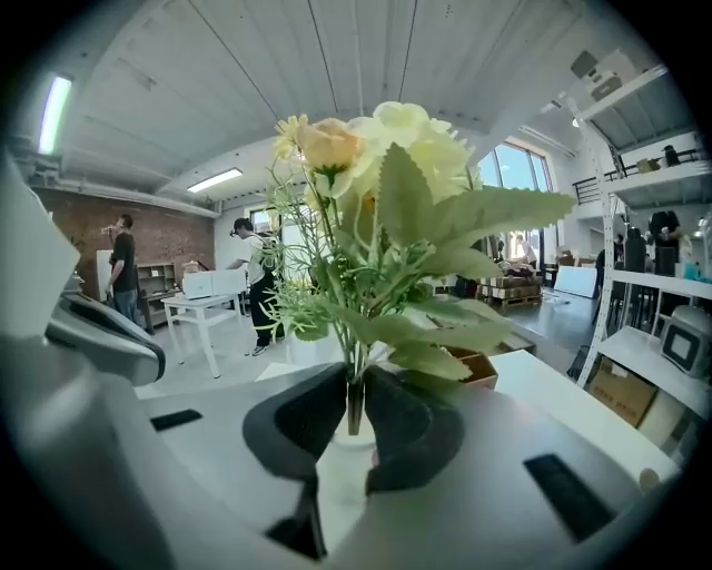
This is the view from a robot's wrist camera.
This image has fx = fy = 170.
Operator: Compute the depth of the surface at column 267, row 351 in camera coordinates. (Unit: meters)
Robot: It's roughly 2.077m from the lens.
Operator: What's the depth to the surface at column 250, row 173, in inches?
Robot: Looks like 100.6in.
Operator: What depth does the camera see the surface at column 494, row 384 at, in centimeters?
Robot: It's roughly 23.5cm from the lens.
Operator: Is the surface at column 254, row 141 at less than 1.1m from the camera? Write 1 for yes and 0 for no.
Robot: 0
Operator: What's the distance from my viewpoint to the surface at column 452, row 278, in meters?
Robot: That's 3.253m.
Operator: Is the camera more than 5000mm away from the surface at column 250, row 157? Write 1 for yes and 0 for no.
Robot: 0
